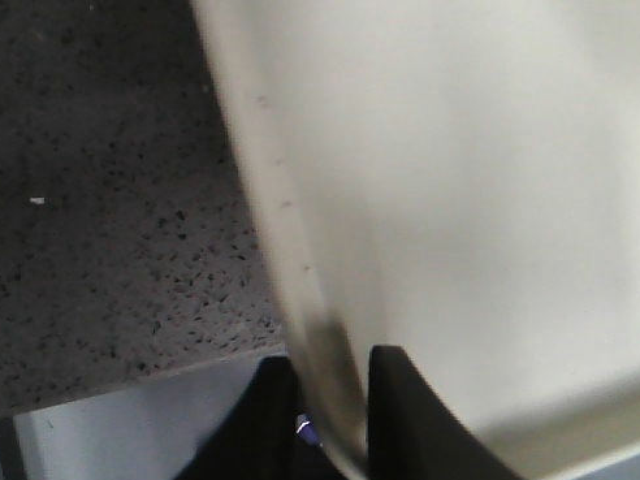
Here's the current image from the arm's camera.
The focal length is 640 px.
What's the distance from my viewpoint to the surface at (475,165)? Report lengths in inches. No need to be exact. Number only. 6
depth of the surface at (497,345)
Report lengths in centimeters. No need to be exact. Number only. 15
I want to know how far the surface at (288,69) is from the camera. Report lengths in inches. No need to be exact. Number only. 6
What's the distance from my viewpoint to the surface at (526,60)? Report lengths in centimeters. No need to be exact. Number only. 16
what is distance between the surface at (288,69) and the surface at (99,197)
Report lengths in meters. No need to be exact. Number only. 0.09
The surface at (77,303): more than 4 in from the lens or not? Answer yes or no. yes
